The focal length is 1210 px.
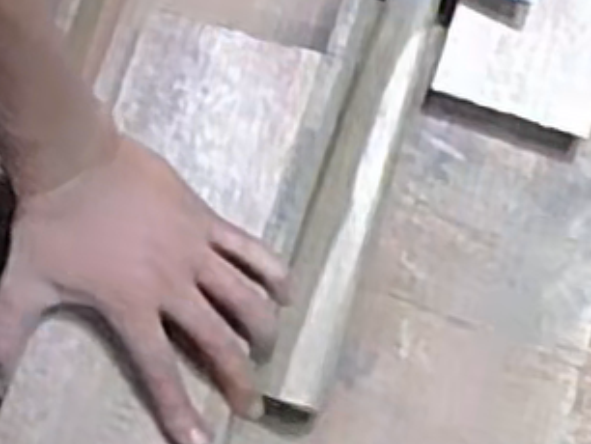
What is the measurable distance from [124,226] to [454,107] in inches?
10.29

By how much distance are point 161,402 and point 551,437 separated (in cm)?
25.2

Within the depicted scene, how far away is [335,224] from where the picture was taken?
2.414 feet

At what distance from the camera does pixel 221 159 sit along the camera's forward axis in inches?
27.13

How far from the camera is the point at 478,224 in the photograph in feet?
2.565

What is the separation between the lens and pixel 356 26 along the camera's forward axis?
719 mm

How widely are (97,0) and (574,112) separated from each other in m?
0.311

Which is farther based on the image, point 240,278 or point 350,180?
point 350,180

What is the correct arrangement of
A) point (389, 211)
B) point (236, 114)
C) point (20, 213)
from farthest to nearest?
point (389, 211) > point (236, 114) > point (20, 213)

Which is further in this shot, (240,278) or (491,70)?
(491,70)

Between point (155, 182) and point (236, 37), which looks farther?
point (236, 37)

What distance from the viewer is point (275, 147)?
692mm

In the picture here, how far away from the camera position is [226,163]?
689 mm

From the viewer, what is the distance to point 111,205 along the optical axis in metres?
0.630

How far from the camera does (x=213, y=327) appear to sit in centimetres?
64.2

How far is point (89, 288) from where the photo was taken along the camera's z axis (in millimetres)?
636

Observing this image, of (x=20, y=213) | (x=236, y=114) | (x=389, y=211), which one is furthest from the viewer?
(x=389, y=211)

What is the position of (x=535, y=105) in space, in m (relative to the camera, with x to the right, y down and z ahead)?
(0.155, -0.075, 0.784)

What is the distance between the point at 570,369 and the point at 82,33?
1.209 feet

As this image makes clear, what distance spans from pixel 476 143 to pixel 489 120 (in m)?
0.018

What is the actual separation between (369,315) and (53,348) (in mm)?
202

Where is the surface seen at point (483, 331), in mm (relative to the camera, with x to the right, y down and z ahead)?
(118, 69, 759)

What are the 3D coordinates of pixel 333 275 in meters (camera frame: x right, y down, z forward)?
(0.023, 0.032, 0.737)
